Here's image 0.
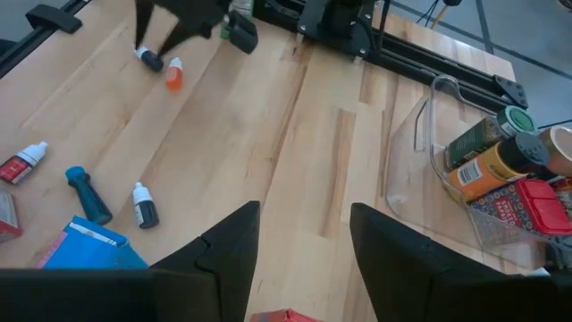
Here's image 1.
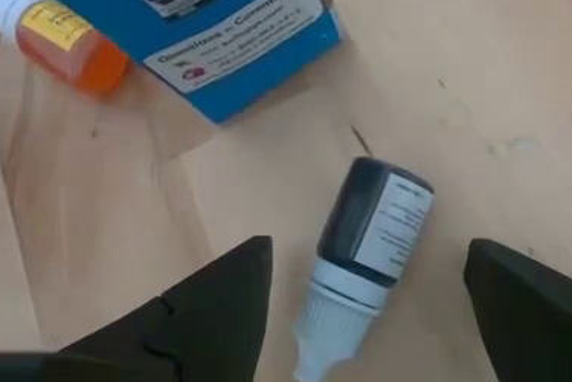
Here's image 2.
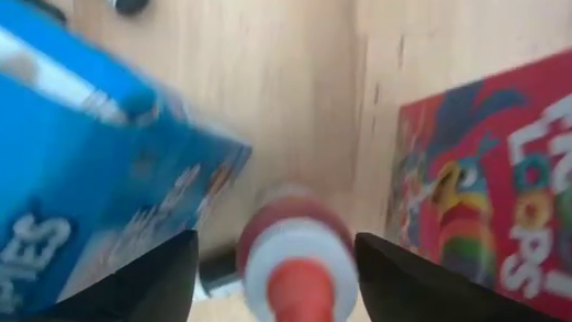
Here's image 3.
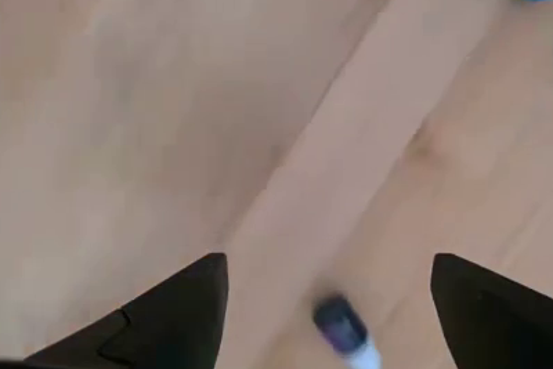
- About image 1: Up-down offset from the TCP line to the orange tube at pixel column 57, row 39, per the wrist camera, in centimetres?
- In the tool frame, the up-or-down offset from the tool line to the orange tube at pixel column 57, row 39 is 4.3 centimeters up.
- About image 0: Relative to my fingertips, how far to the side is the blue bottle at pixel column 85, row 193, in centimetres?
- To be in line with the blue bottle at pixel column 85, row 193, the fingertips should slide 20.4 centimeters to the left.
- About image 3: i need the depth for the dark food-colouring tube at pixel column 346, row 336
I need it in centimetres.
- Measured from the camera, the dark food-colouring tube at pixel column 346, row 336 is 20.8 centimeters away.
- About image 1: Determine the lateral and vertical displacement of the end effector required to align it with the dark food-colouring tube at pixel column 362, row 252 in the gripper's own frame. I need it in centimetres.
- The planar move that aligns the end effector with the dark food-colouring tube at pixel column 362, row 252 is 0.5 centimeters to the left and 0.6 centimeters up.
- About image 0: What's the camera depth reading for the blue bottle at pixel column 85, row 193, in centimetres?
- Relative to the camera, the blue bottle at pixel column 85, row 193 sits at a depth of 27.9 centimeters.
